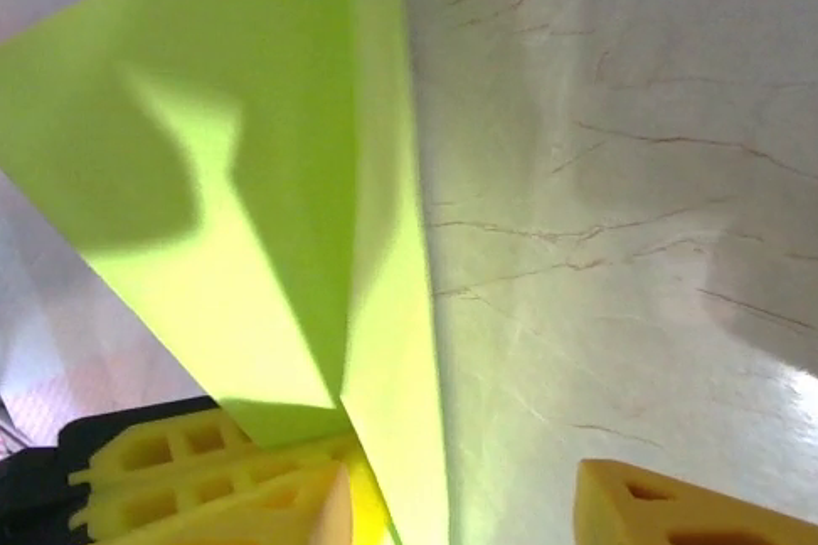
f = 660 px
The straight-line distance between the gripper tips and the paper at x=206, y=121 is 6.8 cm.
